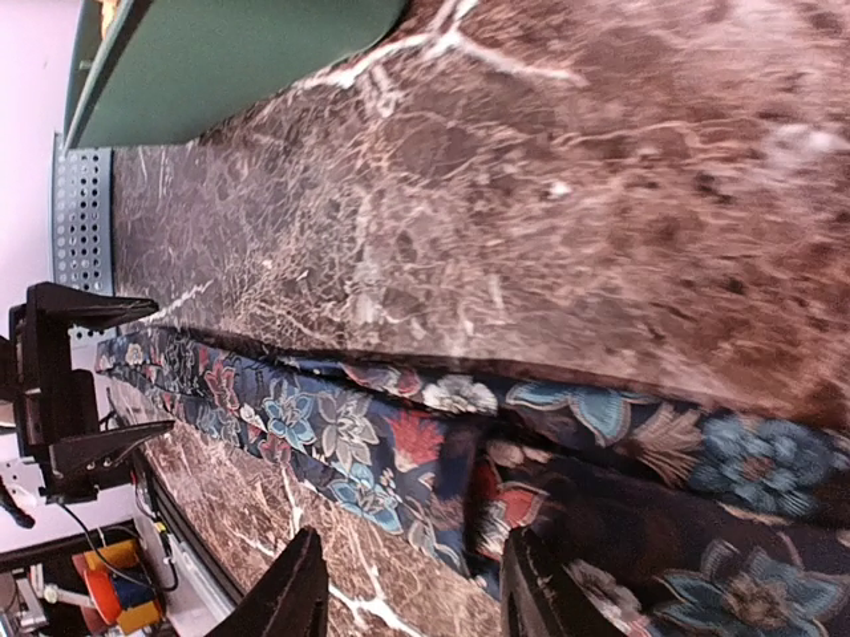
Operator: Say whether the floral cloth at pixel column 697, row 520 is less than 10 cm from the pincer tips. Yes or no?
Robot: Yes.
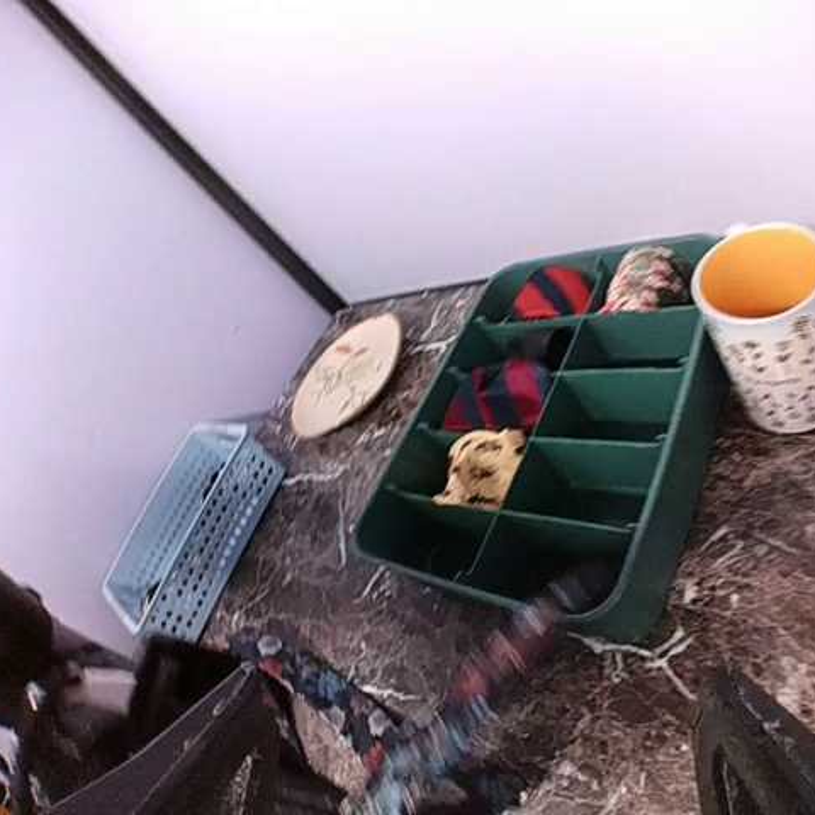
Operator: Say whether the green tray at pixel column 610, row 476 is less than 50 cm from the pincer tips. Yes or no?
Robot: Yes.
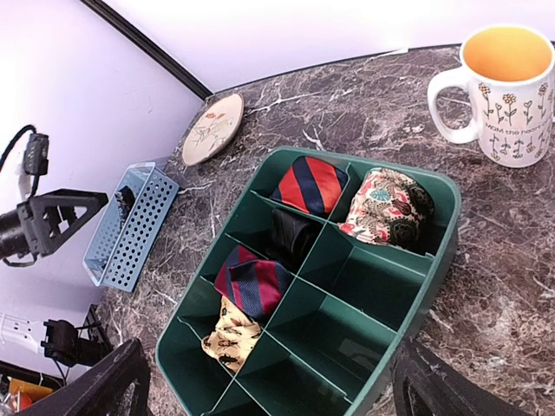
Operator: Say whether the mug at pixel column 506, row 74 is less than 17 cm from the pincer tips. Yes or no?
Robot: No.
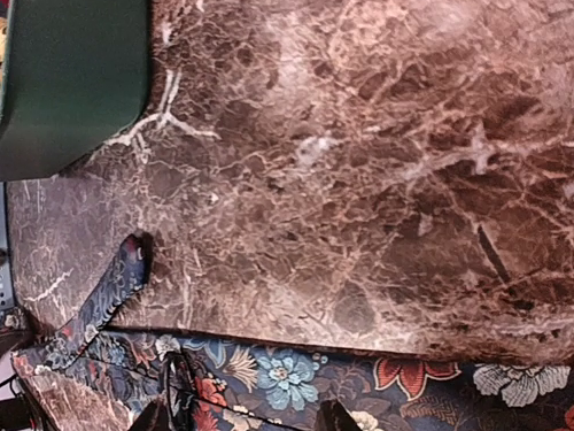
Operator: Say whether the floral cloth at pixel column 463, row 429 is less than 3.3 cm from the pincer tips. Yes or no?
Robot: No.
